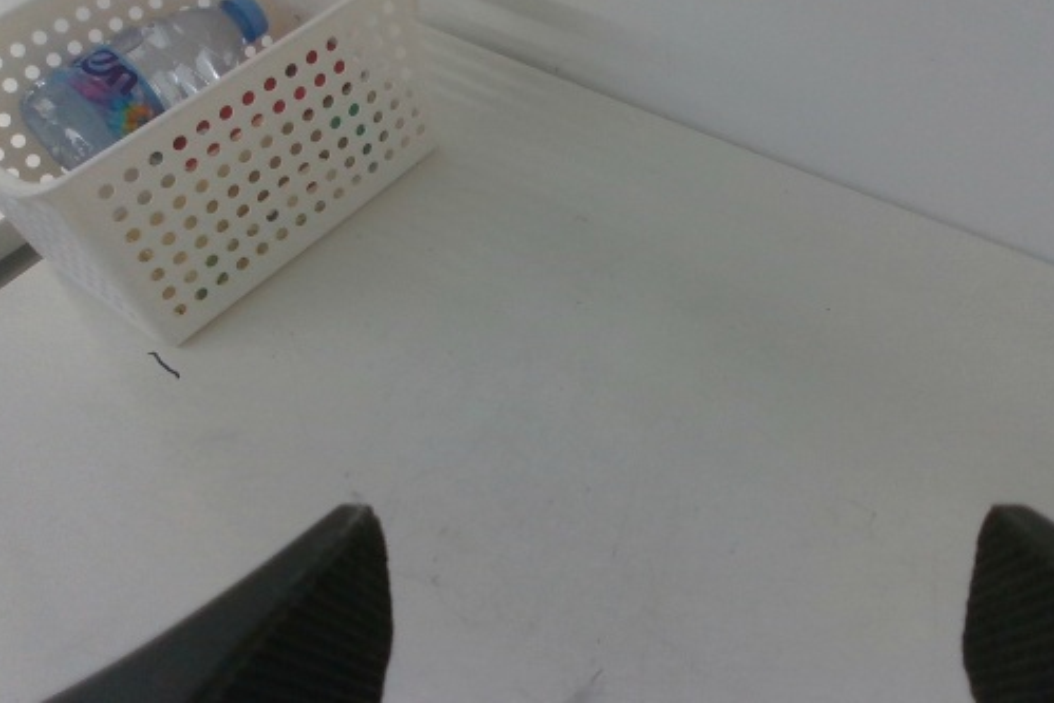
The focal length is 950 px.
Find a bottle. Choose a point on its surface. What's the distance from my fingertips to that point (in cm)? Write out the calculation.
Where the fingertips would meet: at (672, 585), depth ≈ 11.9 cm
Bottle: at (123, 83), depth ≈ 57.7 cm
Forward = object depth - fingertip depth = 57.7 - 11.9 = 45.8 cm
Right of the fingertips ≈ -30.2 cm
Down from the fingertips ≈ -17.9 cm
Straight-line distance = √(forward² + right² + down²) = √(45.8² + (-30.2)² + (-17.9)²) = 57.7 cm
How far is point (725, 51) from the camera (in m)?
0.622
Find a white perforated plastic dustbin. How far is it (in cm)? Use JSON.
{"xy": [174, 220], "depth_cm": 51.8}
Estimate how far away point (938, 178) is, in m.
0.588
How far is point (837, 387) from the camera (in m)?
0.526
